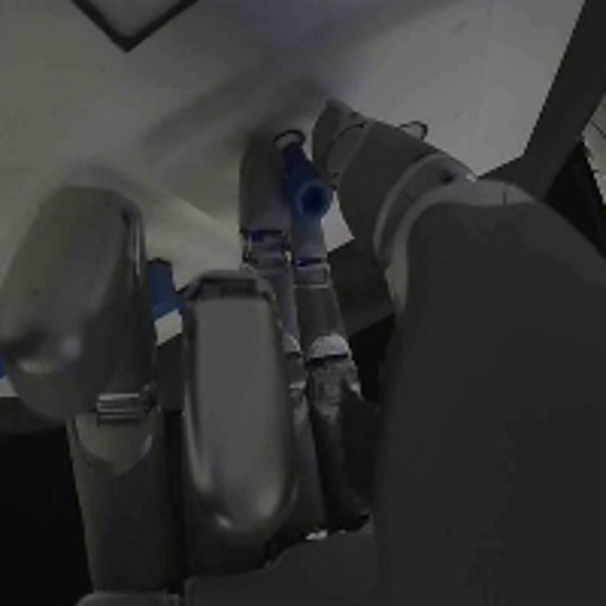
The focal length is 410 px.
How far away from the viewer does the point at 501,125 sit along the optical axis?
0.18 metres

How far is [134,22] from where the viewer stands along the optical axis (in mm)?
61

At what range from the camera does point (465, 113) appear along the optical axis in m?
0.15

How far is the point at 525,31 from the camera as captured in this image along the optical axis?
120 millimetres

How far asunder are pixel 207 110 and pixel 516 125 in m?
0.16

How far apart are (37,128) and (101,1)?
0.06 metres

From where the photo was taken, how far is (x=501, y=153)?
0.21 metres

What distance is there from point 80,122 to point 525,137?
0.722 ft

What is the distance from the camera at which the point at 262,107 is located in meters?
0.11

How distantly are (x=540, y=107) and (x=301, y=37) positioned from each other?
147 millimetres

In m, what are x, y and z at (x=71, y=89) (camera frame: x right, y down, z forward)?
(-0.060, -0.041, 0.090)

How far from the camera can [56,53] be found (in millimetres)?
79

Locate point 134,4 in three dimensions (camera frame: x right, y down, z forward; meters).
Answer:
(-0.030, -0.038, 0.059)

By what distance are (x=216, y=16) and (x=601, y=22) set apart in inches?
6.31

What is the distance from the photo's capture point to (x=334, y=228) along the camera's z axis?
23.5 centimetres

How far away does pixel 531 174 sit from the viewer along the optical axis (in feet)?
0.93

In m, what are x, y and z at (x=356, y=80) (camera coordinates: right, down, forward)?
(0.015, -0.054, 0.114)
